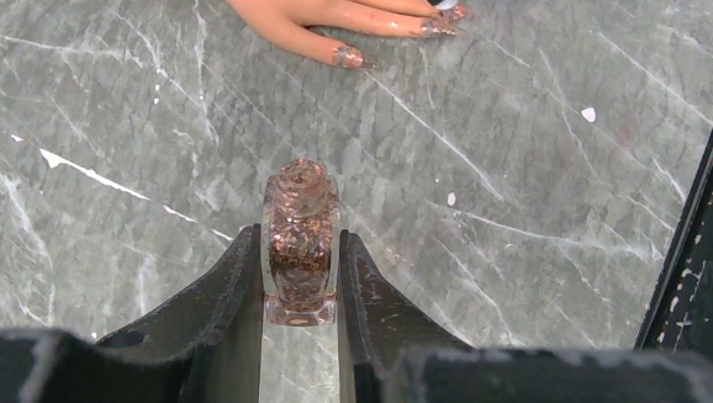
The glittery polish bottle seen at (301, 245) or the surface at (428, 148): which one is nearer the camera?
the glittery polish bottle seen at (301, 245)
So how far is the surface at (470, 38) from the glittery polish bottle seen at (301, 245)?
approx. 287 mm
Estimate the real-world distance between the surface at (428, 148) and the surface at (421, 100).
approx. 35 mm
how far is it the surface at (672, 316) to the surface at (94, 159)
approx. 404 mm
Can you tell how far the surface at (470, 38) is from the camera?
approx. 373 mm
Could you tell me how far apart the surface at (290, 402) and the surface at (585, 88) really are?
approx. 284 mm
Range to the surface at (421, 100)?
approx. 370 mm
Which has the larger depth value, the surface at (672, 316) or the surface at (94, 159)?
the surface at (94, 159)
